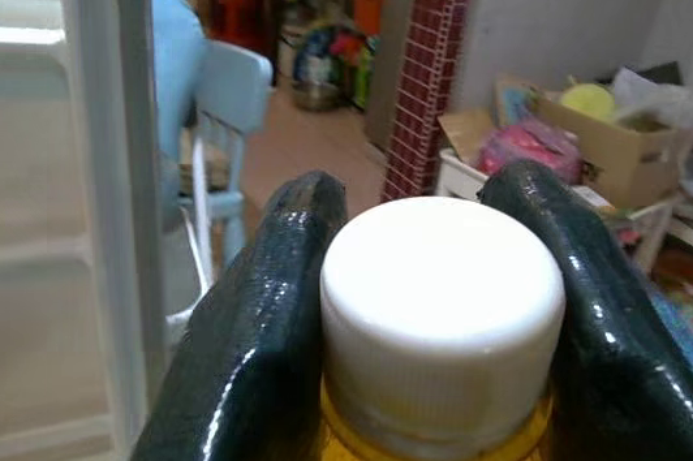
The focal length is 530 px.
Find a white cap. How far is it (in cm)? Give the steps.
Pixel: (442, 291)
Edges: (325, 330), (558, 330)
Span in pixels = 558 − 325 = 233 px
Actual span ≈ 2.7 cm
Depth = focal length × actual span ÷ span in pixels = 530 × 2.7 ÷ 233 = 6.1 cm
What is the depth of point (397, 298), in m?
0.060
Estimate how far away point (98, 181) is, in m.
0.487
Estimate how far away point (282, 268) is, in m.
0.066
